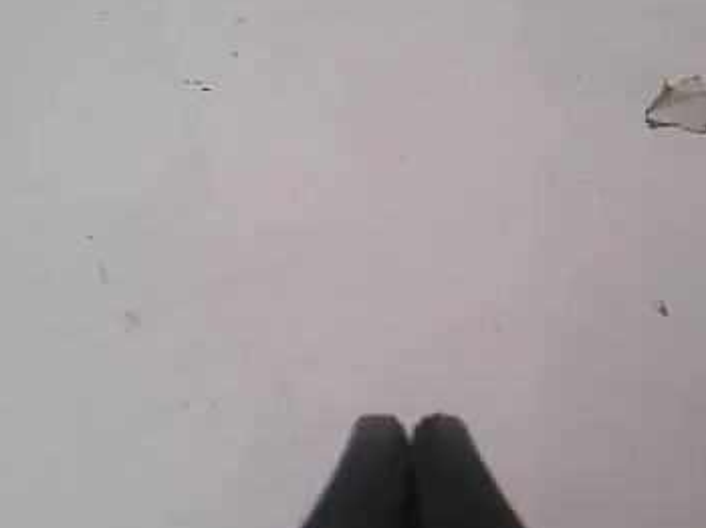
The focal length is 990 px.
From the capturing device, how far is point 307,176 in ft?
0.905

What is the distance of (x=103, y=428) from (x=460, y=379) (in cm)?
8.4

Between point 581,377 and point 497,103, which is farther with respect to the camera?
point 497,103

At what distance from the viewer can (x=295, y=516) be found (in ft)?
0.725

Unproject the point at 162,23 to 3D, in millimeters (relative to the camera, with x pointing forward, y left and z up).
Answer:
(314, 60, 76)

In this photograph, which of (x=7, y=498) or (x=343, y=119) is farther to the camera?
(x=343, y=119)

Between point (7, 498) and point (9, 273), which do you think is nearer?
point (7, 498)

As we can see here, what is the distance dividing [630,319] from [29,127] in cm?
17.6

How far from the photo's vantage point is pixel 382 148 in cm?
28.1

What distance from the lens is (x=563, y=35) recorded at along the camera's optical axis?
305 mm

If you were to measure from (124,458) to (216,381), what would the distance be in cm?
2.7

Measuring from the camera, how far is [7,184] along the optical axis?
27.8 cm

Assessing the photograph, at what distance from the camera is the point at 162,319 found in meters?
0.252

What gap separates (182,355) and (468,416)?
0.233ft

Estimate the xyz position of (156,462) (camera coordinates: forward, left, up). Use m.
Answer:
(0.230, 0.044, -0.045)

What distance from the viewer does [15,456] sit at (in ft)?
0.762

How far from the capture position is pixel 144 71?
0.302 metres

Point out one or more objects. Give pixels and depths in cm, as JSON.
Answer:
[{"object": "torn scrap", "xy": [682, 101], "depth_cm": 28.7}]
